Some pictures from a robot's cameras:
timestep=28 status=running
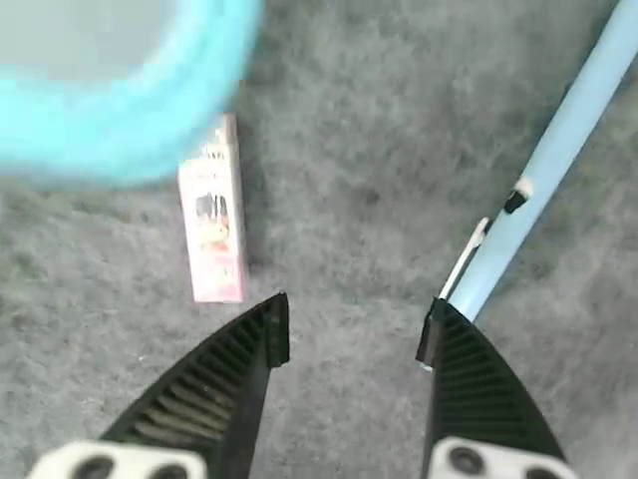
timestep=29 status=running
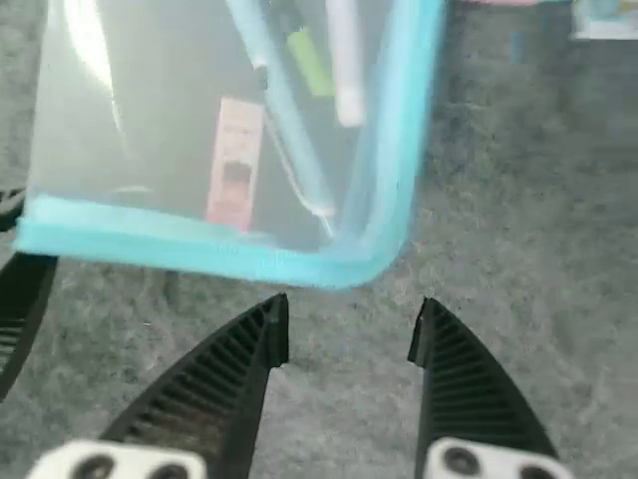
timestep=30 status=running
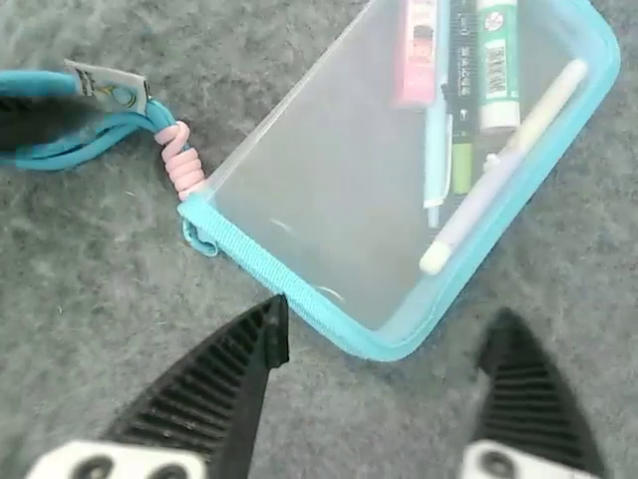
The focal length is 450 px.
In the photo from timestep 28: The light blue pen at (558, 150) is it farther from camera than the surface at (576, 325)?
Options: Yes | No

No

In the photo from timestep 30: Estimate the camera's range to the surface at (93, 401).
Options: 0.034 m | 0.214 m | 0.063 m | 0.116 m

0.214 m

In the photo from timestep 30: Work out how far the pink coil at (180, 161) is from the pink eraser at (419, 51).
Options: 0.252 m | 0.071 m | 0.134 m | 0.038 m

0.134 m

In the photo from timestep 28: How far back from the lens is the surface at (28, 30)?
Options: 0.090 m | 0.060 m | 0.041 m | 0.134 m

0.134 m

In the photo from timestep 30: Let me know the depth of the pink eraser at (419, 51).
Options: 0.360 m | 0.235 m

0.235 m

